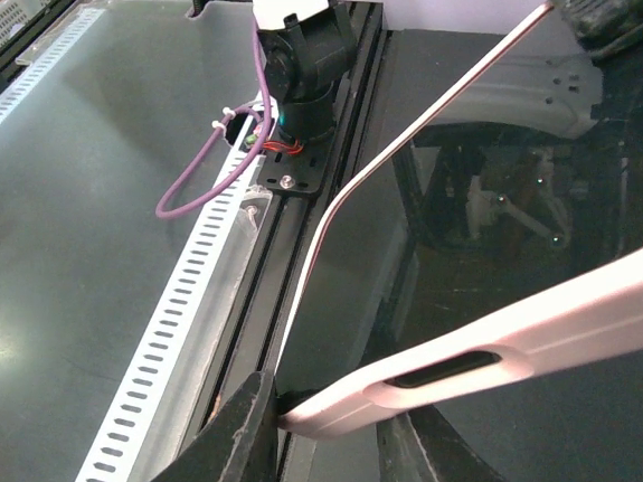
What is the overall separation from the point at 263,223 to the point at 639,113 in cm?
41.1

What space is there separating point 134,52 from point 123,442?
0.568 metres

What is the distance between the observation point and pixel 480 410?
0.338 meters

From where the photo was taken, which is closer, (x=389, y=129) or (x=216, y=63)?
(x=389, y=129)

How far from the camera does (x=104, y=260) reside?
17.40 inches

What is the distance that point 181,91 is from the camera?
0.596 metres

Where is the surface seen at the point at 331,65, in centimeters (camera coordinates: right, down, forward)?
(0.9, -16.4, 40.9)

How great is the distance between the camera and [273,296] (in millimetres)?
406

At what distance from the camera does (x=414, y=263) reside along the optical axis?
0.080 m

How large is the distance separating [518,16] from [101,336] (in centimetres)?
71.2

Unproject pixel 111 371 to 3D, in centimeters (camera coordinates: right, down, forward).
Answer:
(-18.2, 11.3, 37.4)

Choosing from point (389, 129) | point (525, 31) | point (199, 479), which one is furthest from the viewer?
point (389, 129)

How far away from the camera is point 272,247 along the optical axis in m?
0.438

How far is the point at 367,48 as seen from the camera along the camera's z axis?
62.4 centimetres

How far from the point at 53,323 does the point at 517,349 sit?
0.451 metres

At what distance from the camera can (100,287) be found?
16.68 inches

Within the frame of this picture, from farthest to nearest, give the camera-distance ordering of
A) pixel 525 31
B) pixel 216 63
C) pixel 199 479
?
pixel 216 63, pixel 525 31, pixel 199 479

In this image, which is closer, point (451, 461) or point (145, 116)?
point (451, 461)

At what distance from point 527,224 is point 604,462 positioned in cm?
34.5

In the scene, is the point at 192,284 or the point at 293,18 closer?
the point at 293,18

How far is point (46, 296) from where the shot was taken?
0.422 metres

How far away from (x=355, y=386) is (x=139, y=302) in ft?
1.278

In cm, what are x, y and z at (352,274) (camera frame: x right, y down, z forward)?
(0.7, 0.8, 9.9)
